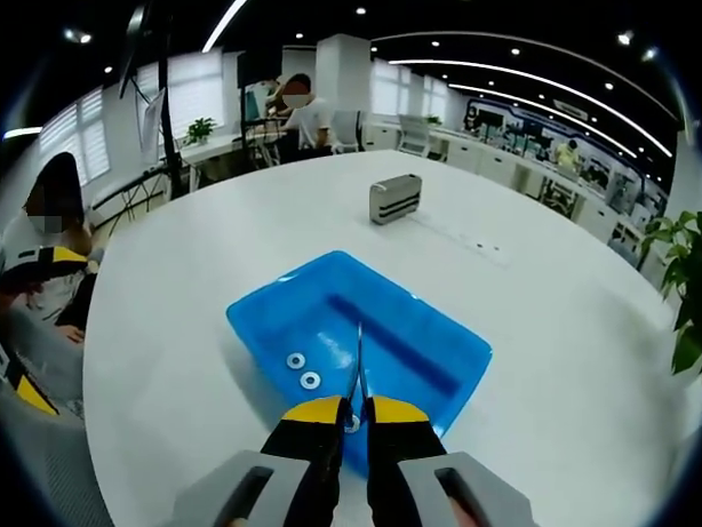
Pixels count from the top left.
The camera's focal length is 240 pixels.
Ranking the spot at (520, 194) and the grey metal box near (396, 198) by depth, the farther comes out as the spot at (520, 194).
With the spot at (422, 145) set to zero depth, the spot at (350, 73) sits at 609 mm.
From the look of it, the spot at (189, 440) is 118 mm from the camera.
